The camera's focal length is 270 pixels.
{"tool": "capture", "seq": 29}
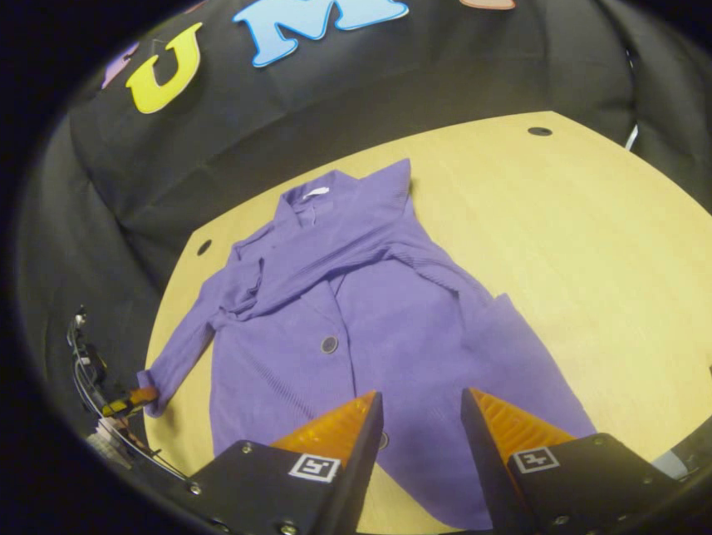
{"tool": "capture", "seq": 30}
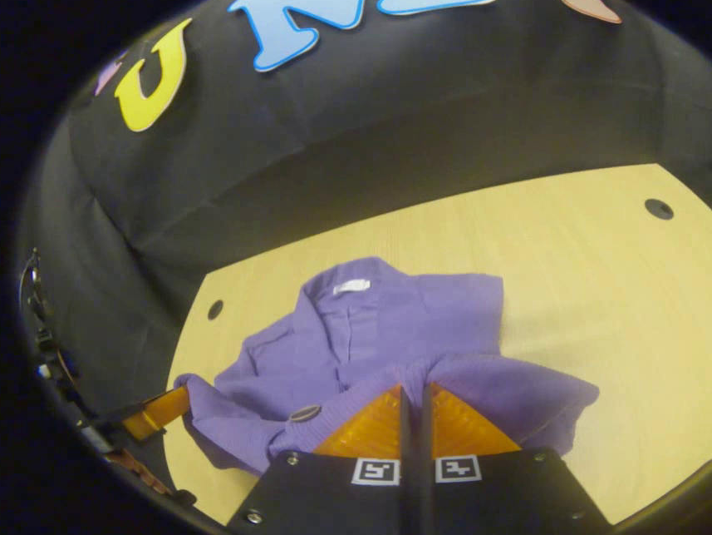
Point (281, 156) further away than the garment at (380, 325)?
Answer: Yes
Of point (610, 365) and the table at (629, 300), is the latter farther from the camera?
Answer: Yes
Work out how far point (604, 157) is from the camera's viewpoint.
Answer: 10.9 inches
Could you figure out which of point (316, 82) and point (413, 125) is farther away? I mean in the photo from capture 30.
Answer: Point (413, 125)
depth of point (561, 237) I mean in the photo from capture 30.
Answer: 10.4 inches
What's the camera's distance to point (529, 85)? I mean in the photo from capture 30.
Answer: 8.9 inches
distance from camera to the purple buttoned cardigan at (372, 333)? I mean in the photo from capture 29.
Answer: 9.7 inches
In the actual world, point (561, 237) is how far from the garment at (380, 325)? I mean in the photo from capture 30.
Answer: 10.3 inches
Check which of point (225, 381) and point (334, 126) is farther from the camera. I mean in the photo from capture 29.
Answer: Point (334, 126)
